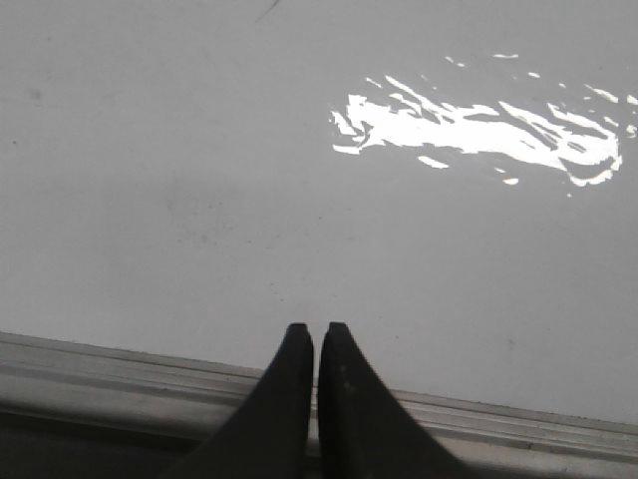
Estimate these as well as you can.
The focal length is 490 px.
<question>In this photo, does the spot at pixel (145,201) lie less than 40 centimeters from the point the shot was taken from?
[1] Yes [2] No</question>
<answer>[1] Yes</answer>
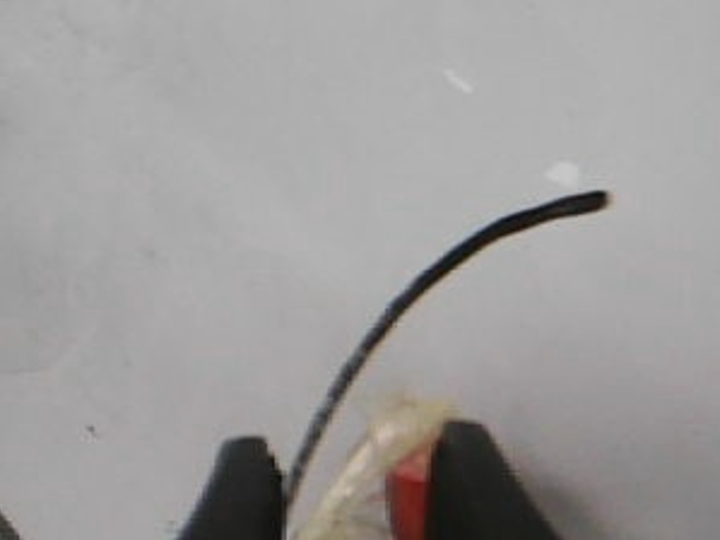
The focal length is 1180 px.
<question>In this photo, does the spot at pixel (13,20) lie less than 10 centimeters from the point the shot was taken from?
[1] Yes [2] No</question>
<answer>[2] No</answer>
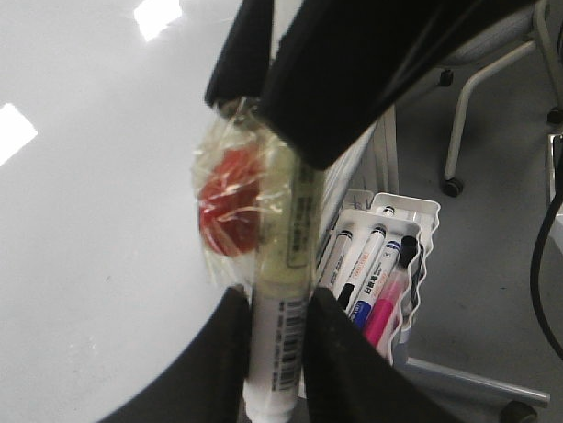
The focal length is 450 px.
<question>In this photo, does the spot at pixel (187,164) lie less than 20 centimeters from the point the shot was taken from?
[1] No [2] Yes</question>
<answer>[1] No</answer>
